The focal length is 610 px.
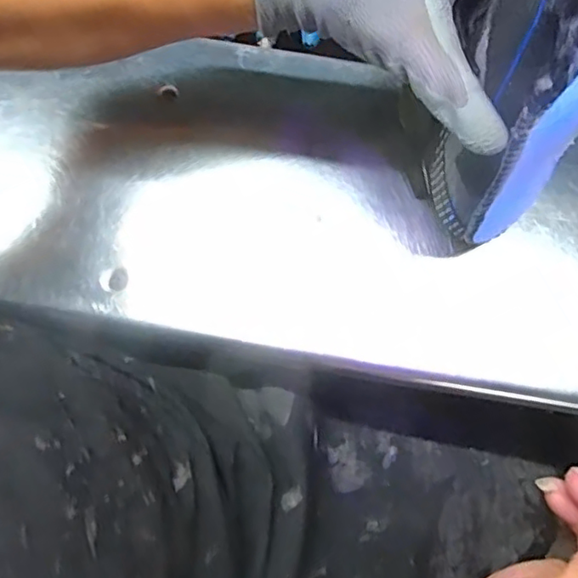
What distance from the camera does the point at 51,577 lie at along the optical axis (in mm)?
239

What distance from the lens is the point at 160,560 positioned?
34.4cm

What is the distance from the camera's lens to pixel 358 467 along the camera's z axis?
1.760 ft

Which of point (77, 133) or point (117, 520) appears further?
point (77, 133)

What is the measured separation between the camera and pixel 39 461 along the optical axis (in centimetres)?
28.2

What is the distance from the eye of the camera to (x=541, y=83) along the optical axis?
0.223 meters

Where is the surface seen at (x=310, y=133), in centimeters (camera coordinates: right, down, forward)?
(1.7, -11.9, 45.2)

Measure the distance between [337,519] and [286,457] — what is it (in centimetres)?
7.4

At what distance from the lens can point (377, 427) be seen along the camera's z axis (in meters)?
0.552

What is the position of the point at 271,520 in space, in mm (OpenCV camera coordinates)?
(-8, 156, 468)

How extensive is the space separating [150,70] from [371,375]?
285 millimetres

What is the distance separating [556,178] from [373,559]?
0.324 meters

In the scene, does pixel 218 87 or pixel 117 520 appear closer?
pixel 117 520

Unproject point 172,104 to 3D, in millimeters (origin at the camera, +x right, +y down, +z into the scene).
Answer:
(-89, -143, 468)

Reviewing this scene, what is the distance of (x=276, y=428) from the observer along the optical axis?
488 mm

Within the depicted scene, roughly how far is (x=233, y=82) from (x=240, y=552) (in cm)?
32.5

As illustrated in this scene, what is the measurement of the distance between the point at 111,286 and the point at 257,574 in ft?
0.692

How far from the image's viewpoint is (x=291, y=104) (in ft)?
1.502

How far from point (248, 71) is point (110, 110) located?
0.108 m

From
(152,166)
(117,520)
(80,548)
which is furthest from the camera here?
(152,166)

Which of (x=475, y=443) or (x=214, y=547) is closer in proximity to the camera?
(x=214, y=547)

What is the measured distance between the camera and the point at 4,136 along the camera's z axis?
0.476 meters

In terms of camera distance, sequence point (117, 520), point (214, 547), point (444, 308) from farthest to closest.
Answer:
point (444, 308), point (214, 547), point (117, 520)
